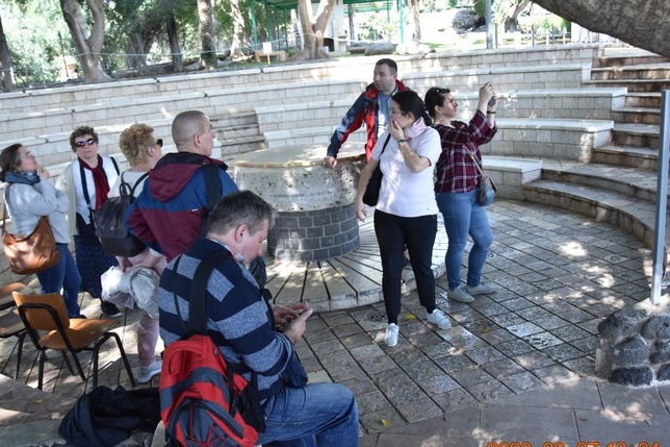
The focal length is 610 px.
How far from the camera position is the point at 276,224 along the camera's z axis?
18.5 feet

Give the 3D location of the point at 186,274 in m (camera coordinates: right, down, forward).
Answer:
(-0.51, 0.18, 2.09)

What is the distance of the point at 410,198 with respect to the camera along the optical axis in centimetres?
396

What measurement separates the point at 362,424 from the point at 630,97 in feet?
25.6

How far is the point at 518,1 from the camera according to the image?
34.2 meters

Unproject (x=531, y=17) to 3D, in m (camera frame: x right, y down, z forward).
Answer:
(11.86, -12.45, 36.55)

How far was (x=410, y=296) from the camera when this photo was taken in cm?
520

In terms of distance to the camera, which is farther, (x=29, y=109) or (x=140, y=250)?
(x=29, y=109)

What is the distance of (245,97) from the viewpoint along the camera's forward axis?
42.5 ft

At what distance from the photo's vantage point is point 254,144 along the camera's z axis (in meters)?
11.6

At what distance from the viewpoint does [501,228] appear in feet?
23.0

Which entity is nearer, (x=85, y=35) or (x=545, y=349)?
(x=545, y=349)

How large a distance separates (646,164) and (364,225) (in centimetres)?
389

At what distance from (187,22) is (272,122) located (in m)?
21.9

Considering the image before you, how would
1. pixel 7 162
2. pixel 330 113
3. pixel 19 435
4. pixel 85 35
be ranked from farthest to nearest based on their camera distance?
1. pixel 85 35
2. pixel 330 113
3. pixel 7 162
4. pixel 19 435

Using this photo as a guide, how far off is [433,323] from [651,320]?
154 cm

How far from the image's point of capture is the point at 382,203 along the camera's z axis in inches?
161

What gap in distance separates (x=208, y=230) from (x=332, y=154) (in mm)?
3003

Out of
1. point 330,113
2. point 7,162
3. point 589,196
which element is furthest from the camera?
point 330,113

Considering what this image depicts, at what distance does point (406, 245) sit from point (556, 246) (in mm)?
2539

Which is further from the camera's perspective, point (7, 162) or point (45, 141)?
point (45, 141)

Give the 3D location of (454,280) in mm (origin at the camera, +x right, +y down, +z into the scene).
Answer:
(976, 469, 4940)

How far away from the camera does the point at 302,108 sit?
11.6 meters
